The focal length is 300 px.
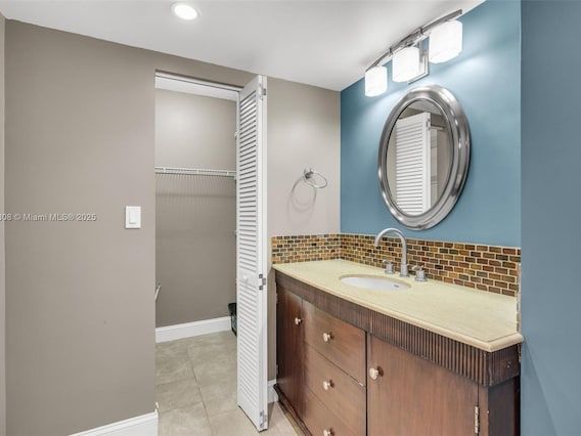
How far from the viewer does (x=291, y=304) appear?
1875 mm

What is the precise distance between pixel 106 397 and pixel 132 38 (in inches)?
79.8

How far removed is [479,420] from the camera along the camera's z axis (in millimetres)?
813

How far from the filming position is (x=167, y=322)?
3.03 metres

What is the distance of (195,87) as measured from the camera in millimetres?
2916

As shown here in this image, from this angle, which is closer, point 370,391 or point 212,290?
point 370,391

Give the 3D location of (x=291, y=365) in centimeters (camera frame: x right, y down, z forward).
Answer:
(0, 93, 189)

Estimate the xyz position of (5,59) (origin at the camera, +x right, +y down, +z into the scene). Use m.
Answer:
(-1.44, -0.80, 1.52)

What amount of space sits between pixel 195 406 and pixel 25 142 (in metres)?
1.87

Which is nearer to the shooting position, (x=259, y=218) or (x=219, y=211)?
(x=259, y=218)

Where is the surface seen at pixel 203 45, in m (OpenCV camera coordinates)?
(-0.51, -1.00, 1.75)

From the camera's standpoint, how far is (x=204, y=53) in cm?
185

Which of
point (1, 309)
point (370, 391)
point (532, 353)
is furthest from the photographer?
point (1, 309)

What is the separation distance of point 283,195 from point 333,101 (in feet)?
2.92

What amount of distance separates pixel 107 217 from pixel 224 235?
1584 mm

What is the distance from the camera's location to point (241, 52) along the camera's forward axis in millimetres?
1830

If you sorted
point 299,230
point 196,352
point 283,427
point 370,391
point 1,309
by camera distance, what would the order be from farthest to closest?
point 196,352 → point 299,230 → point 283,427 → point 1,309 → point 370,391

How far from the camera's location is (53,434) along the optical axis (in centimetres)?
160

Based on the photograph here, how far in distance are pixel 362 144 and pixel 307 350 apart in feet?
4.70

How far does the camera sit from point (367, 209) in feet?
6.97

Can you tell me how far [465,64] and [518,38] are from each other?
0.74 ft

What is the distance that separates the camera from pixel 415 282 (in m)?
1.59
